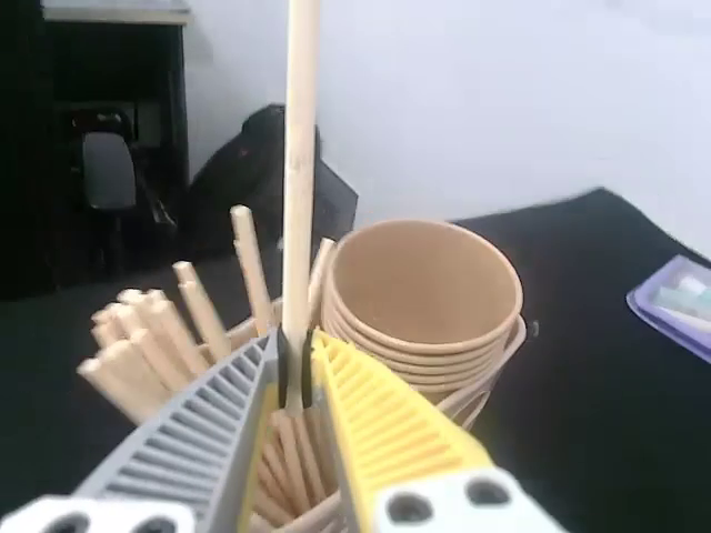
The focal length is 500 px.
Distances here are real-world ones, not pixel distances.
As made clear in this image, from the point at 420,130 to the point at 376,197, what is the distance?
0.204 metres

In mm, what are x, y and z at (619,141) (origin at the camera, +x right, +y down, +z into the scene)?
(365, -156, 671)

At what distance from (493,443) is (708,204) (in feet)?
1.454

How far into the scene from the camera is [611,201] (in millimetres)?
631

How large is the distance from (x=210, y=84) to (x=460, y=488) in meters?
1.482

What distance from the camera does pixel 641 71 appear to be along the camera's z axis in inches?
24.73

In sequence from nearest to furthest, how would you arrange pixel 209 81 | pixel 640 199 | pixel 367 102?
pixel 640 199 < pixel 367 102 < pixel 209 81

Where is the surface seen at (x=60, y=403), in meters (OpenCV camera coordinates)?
(-0.188, 0.096, 0.338)

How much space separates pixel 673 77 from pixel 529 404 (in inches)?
18.29

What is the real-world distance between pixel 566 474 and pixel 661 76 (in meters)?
0.512

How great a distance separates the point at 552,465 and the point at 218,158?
126.0 cm

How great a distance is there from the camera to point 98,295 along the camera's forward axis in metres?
0.421

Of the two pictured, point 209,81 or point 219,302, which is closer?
point 219,302

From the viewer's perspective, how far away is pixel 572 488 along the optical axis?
33.6 cm

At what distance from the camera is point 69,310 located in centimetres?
40.5

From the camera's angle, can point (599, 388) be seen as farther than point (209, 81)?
No

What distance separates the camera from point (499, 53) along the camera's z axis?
774 millimetres

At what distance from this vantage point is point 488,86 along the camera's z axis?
0.806m

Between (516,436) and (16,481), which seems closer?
(16,481)

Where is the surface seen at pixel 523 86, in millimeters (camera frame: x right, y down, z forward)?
(270, -259, 758)

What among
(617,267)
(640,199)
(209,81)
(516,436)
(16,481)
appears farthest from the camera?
(209,81)

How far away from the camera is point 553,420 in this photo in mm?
378

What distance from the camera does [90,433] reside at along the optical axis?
12.70 inches
